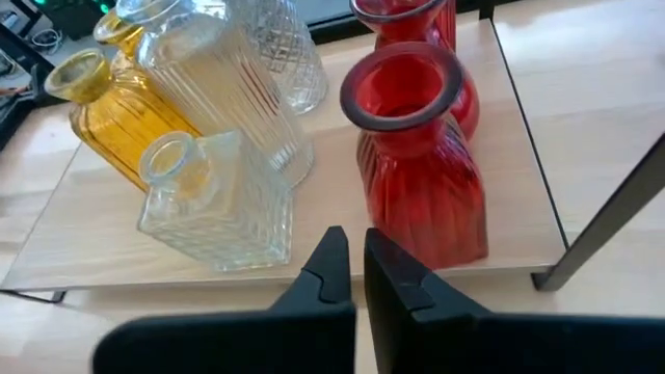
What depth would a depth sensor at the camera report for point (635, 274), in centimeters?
~19.0cm
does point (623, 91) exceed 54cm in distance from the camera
No
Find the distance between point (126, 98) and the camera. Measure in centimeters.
~18.5cm
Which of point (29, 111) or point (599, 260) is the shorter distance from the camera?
Point (599, 260)
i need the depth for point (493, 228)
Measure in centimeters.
~18.5cm
